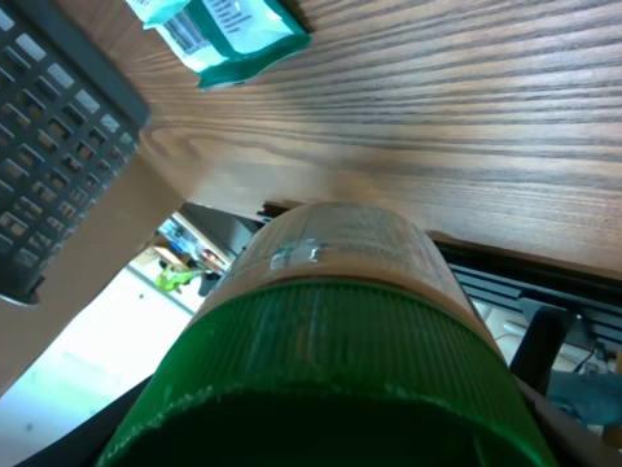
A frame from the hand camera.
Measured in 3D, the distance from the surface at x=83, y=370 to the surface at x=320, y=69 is 2.624 meters.
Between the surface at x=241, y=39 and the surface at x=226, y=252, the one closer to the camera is the surface at x=241, y=39.
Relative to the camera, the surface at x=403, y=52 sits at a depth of 0.216 meters.
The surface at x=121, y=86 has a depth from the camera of 0.534 meters.
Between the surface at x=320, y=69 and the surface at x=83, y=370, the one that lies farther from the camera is the surface at x=83, y=370.
